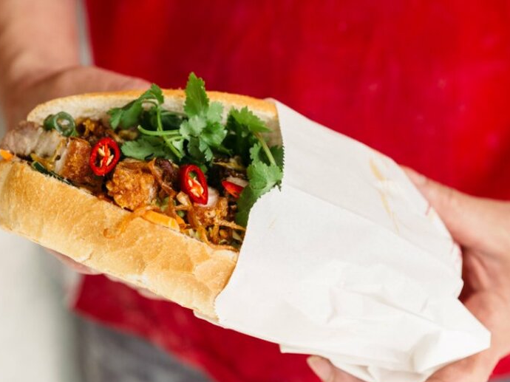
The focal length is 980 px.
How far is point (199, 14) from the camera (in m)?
0.53
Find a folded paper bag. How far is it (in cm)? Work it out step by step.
Location: (350, 264)
Edges: (275, 102), (432, 370)
Span in the image = √((432 − 275)² + (370 − 102)²) = 311 px
Real span ≈ 13.5 cm
Distance = focal length × real span ÷ span in the image = 980 × 13.5 ÷ 311 = 42.5 cm
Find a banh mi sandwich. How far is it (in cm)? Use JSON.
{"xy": [142, 184], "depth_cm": 42.3}
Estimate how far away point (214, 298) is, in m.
0.42
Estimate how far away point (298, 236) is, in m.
0.42
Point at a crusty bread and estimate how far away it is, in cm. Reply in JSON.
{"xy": [93, 216], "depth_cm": 42.3}
